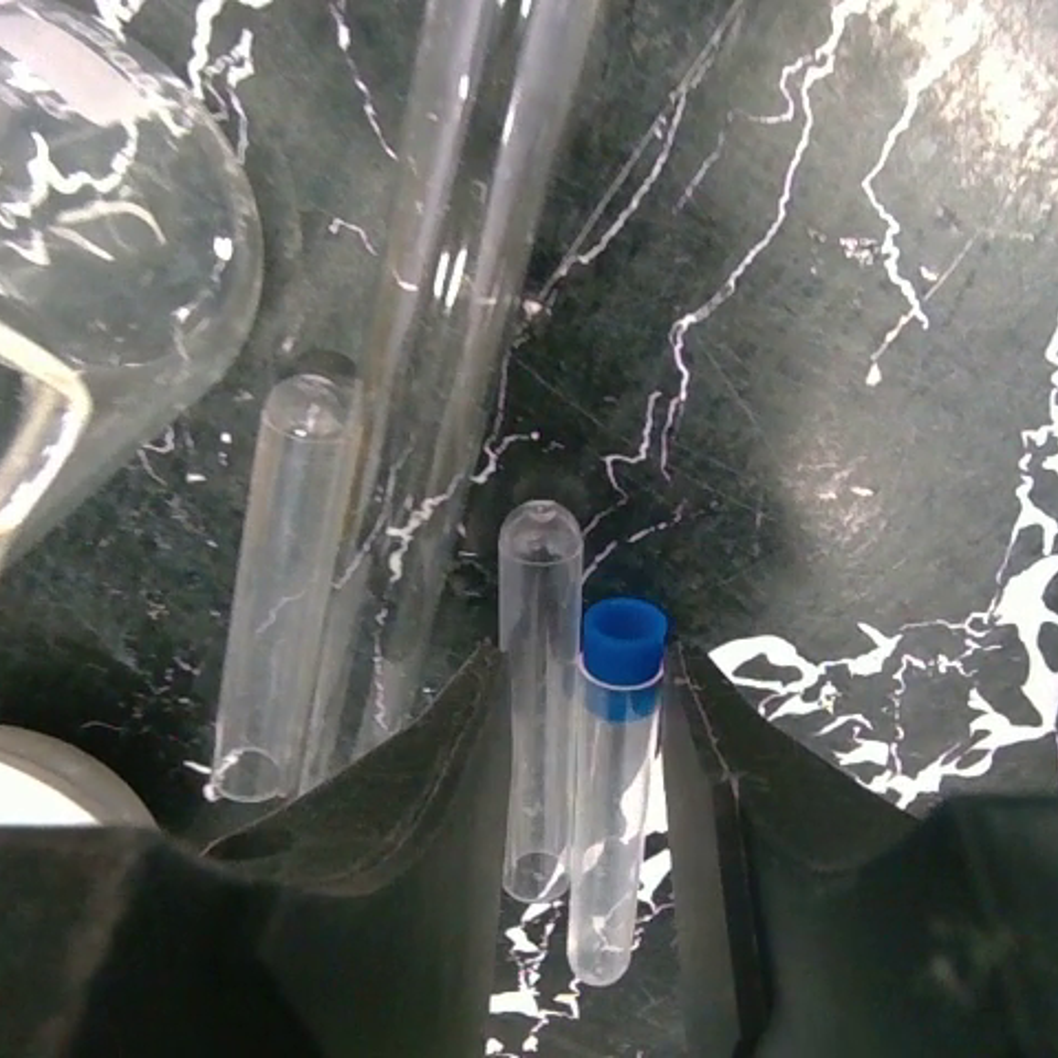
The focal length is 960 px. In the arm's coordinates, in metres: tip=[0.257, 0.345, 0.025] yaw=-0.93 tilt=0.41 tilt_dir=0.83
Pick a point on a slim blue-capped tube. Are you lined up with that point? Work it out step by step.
Slim blue-capped tube: pixel (624, 622)
Where the gripper would land: (554, 641)
Error right in the image: about 0.011 m
Error up in the image: about 0.005 m
Image right, in the arm's axes = (cos(yaw), sin(yaw)) = (cos(-0.93), sin(-0.93)) = (0.598, -0.802)
Image up, in the arm's axes = (-sin(yaw), cos(yaw)) = (0.802, 0.598)
Move = error right * image right + error up * image up = 0.011 * (0.598, -0.802) + 0.005 * (0.802, 0.598) = (0.011, -0.006) m
Goal = tip + move = (0.257, 0.345) + (0.011, -0.006) = (0.268, 0.339) m
Distance to move = sqrt(0.011^2 + (-0.006)^2) = 0.013 m
Lined up (within 0.02 m)? 0.013 < 0.02, so yes
